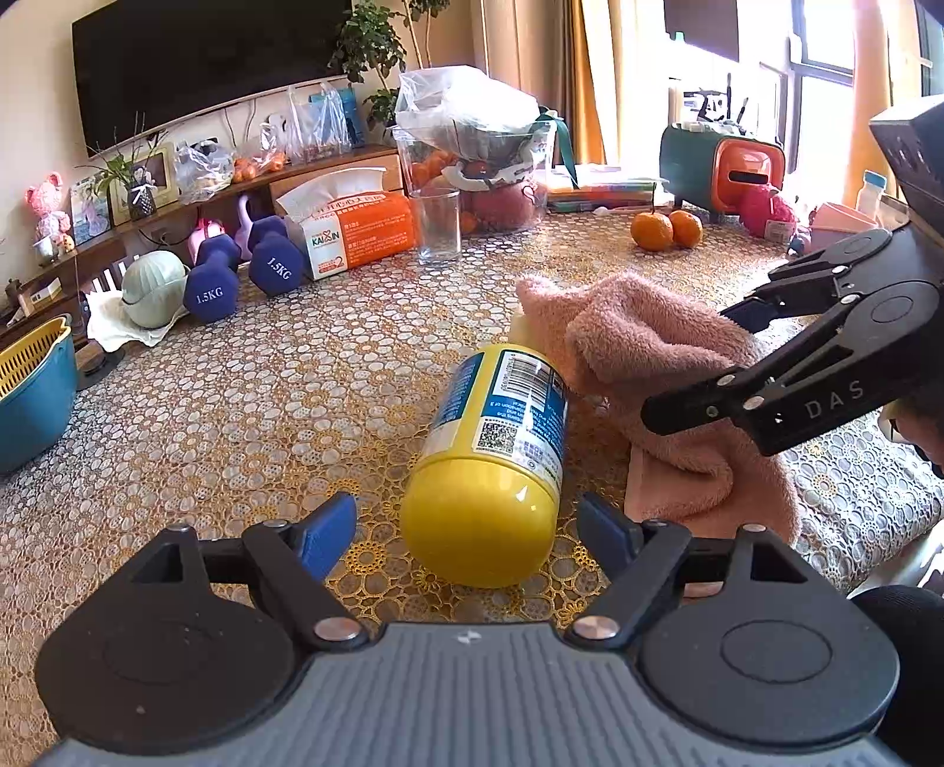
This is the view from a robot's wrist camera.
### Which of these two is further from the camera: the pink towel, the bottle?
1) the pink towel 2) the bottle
1

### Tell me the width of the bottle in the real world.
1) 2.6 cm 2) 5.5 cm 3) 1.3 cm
2

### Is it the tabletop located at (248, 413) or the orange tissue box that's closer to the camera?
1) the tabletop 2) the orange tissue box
1

